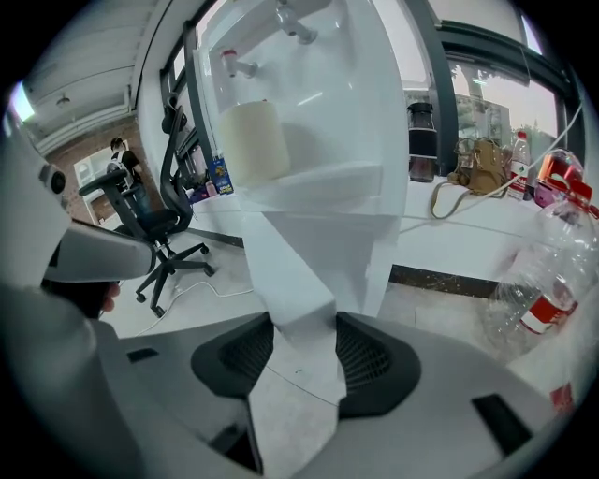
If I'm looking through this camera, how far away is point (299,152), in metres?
0.188 metres
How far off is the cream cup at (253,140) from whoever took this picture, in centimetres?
13.2 centimetres
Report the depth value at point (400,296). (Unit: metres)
0.462 metres
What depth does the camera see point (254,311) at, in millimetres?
538 millimetres
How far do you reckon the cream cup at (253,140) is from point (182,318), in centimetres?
84.0 centimetres
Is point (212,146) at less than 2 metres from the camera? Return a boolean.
true
